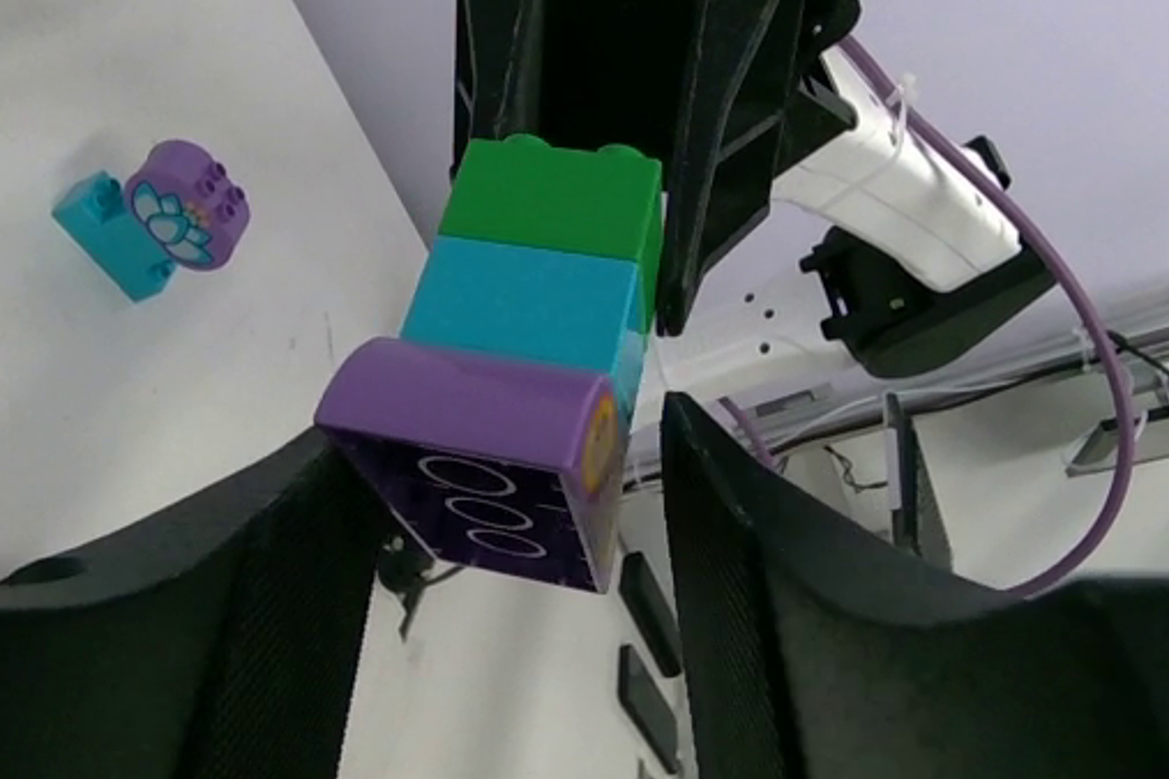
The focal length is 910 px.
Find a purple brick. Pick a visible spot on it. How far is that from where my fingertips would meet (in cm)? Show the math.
Where the fingertips would meet: pixel (523, 403), depth ≈ 14.9 cm
Purple brick: pixel (185, 199), depth ≈ 44.5 cm
Forward = object depth − fingertip depth = 44.5 − 14.9 = 29.6 cm
Right of the fingertips ≈ -17.9 cm
Down from the fingertips ≈ -6.6 cm
Straight-line distance = √(forward² + right² + down²) = √(29.6² + (-17.9)² + (-6.6)²) = 35.2 cm
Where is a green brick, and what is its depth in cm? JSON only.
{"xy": [529, 192], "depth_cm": 13.6}
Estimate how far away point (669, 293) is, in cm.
15.9
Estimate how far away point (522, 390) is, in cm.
10.9
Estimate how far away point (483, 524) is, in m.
0.132
